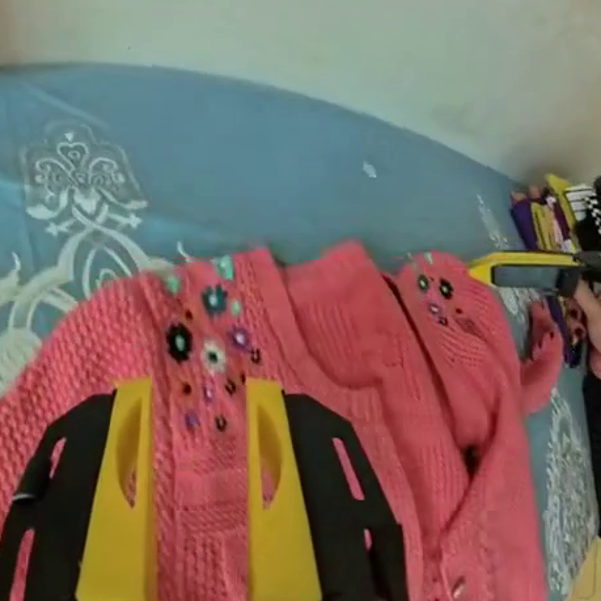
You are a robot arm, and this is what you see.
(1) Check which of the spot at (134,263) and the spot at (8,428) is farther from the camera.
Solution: The spot at (134,263)
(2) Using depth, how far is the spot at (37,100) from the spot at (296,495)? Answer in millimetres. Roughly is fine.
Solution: 417 mm
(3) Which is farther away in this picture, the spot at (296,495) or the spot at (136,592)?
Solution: The spot at (296,495)
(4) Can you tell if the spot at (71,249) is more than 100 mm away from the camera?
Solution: Yes
